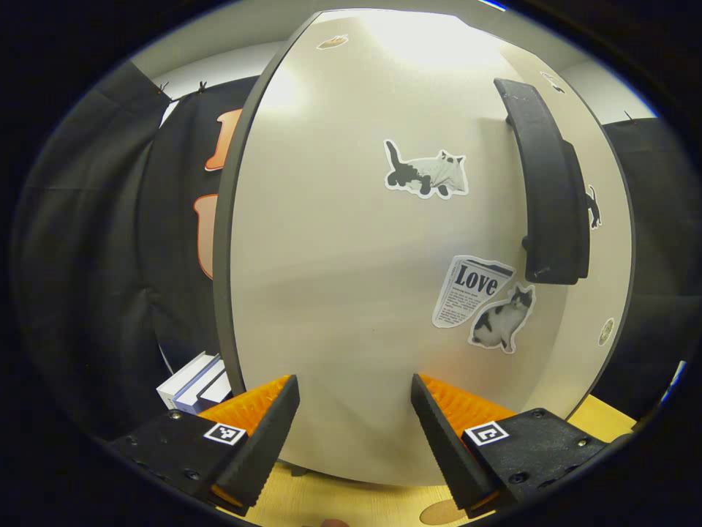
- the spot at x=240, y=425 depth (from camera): 7.3 cm
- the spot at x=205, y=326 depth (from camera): 70.6 cm
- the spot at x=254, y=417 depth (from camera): 8.4 cm
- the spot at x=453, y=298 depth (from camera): 14.8 cm
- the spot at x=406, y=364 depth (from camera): 15.5 cm
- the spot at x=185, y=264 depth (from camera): 68.8 cm
